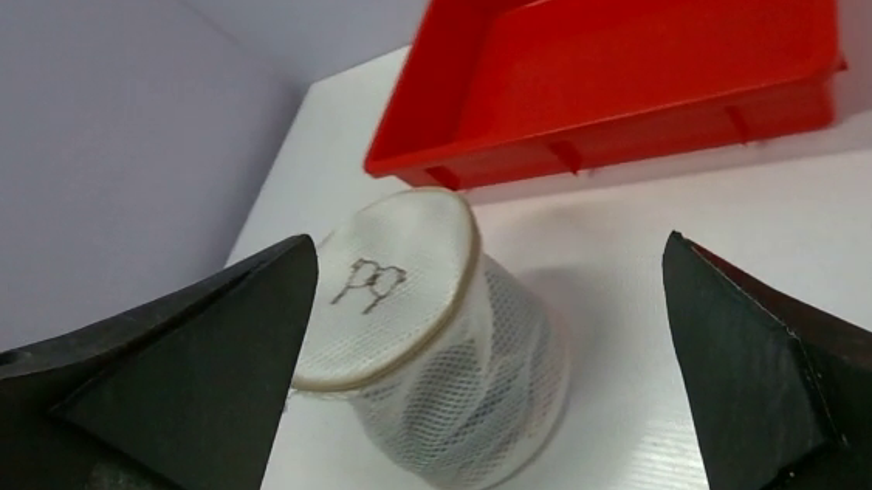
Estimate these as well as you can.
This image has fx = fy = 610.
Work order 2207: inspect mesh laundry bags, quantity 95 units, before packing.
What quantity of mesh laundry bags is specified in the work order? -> 95 units
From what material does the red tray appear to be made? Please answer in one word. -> Plastic
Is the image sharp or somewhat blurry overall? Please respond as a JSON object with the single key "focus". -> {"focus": "somewhat blurry"}
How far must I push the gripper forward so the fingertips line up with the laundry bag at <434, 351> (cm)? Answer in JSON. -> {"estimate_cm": 6.5}
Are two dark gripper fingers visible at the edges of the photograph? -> Yes, they are.
